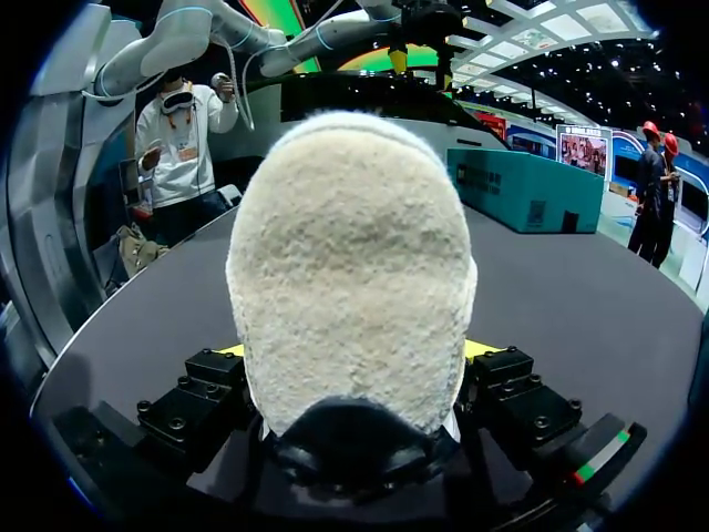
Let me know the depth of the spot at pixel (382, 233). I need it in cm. 4.8 cm
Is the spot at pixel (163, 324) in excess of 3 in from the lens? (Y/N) Y
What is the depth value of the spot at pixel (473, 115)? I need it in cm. 226.8 cm
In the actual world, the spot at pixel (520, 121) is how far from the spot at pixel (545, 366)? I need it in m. 6.235 m
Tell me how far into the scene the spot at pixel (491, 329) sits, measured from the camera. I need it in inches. 5.9 in
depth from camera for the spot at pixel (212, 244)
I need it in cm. 33.4 cm
